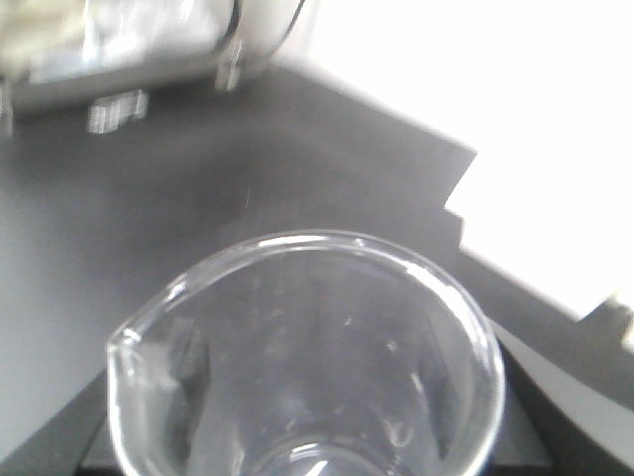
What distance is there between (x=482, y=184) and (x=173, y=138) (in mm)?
431

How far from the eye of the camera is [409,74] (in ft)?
2.455

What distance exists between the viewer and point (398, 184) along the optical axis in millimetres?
598

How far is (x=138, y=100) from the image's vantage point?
2.510ft

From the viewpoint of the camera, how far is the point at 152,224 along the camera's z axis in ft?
1.684

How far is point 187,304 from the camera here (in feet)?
0.343

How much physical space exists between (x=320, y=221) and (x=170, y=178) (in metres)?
0.199

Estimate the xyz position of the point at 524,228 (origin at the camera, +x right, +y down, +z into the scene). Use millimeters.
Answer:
(181, 6, 427)

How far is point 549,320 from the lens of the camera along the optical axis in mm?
414

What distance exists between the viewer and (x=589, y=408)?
0.253ft

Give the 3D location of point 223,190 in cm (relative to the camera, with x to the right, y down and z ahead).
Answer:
(-10.8, -3.6, 57.4)

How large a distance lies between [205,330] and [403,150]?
605 millimetres

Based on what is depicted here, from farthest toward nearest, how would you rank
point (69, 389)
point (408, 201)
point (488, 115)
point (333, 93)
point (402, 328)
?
1. point (333, 93)
2. point (488, 115)
3. point (408, 201)
4. point (69, 389)
5. point (402, 328)

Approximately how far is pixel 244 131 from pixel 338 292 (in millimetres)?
630

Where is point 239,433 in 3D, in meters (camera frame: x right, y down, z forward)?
(-0.018, 0.049, 0.113)

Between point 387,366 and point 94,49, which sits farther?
point 94,49

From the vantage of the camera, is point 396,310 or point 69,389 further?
point 69,389

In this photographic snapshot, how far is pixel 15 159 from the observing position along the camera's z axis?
616 millimetres

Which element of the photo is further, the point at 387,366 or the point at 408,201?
the point at 408,201

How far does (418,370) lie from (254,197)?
0.469m

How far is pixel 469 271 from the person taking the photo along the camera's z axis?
46.4 centimetres

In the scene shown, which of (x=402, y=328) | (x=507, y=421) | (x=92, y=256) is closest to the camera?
(x=507, y=421)

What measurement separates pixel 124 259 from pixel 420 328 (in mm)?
415
